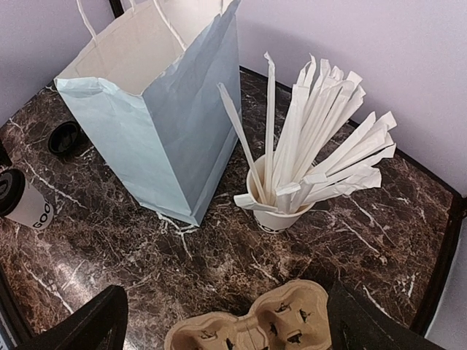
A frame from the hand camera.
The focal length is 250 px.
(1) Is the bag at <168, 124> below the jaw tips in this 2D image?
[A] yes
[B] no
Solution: B
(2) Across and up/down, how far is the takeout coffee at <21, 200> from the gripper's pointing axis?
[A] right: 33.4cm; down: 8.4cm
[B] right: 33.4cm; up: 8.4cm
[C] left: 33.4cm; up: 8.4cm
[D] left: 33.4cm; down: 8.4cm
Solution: D
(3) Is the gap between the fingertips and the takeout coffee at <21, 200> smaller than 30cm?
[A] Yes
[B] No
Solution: B
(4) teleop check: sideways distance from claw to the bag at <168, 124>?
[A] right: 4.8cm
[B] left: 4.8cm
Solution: B
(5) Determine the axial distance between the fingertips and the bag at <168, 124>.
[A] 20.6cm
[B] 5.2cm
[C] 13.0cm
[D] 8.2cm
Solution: C
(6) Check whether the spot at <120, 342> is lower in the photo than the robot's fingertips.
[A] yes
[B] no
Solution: A
